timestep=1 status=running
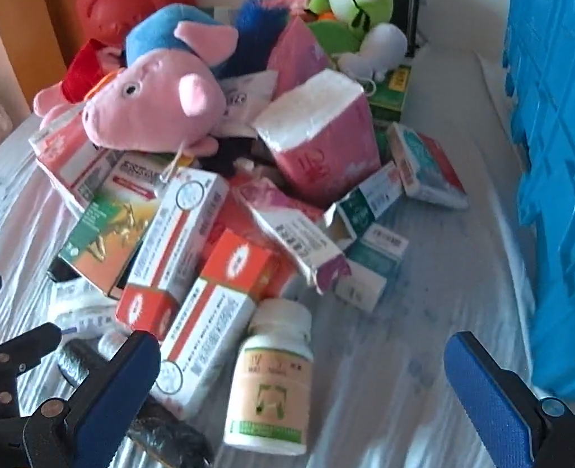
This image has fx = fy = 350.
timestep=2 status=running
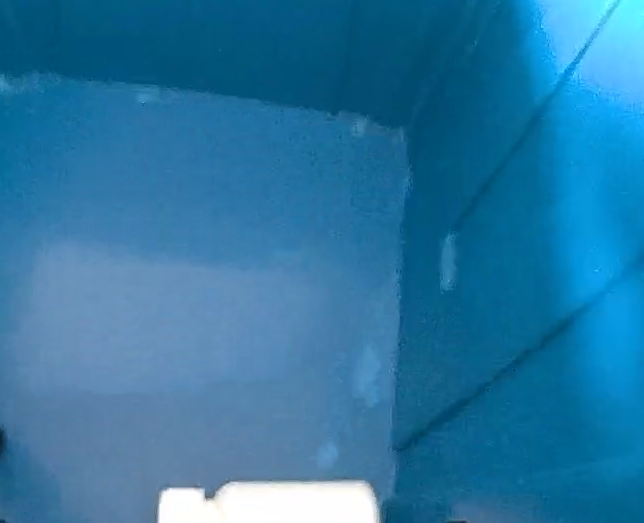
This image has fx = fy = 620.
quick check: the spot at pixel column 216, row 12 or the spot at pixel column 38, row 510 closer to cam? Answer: spot at pixel column 38, row 510
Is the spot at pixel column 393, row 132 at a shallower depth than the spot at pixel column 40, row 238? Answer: no
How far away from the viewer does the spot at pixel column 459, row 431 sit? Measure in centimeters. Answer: 25.4
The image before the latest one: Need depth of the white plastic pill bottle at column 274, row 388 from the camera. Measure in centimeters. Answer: 18.2
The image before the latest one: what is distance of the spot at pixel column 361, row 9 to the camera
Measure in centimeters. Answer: 38.6
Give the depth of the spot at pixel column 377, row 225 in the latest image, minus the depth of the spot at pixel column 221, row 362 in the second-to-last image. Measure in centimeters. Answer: 18.9
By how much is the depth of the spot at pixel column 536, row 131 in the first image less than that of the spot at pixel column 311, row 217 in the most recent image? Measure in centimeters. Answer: 20.0
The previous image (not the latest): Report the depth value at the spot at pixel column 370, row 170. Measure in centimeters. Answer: 30.4
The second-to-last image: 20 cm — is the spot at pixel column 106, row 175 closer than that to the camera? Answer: no
